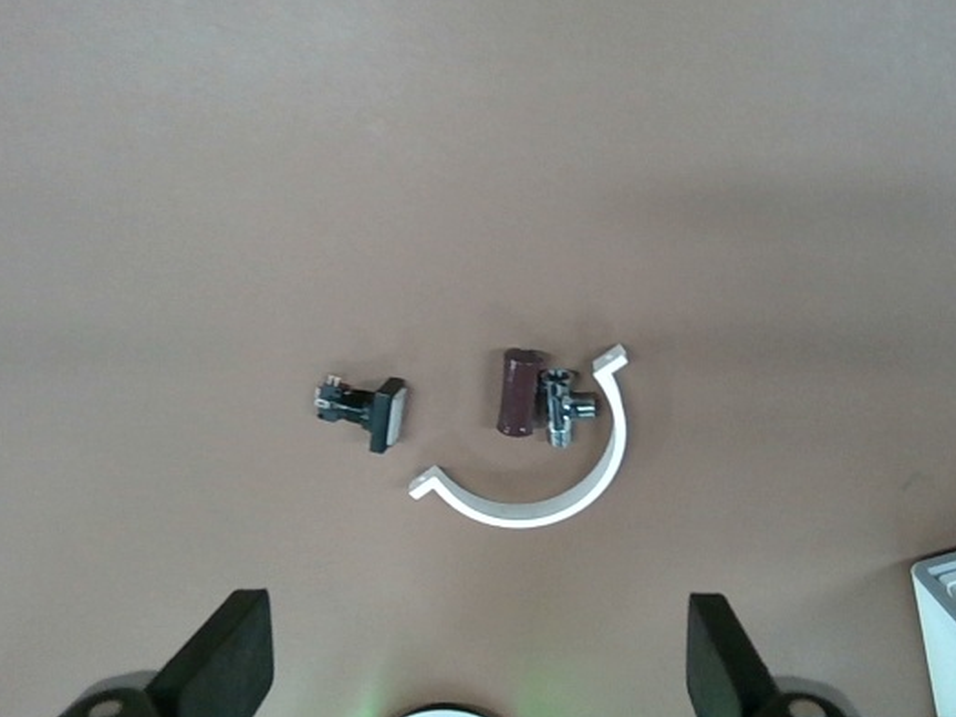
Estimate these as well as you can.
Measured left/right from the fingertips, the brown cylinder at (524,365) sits 1.0 centimetres right.
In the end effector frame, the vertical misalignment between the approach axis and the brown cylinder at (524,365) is 3.1 centimetres up.
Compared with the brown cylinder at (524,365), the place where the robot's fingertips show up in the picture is lower.
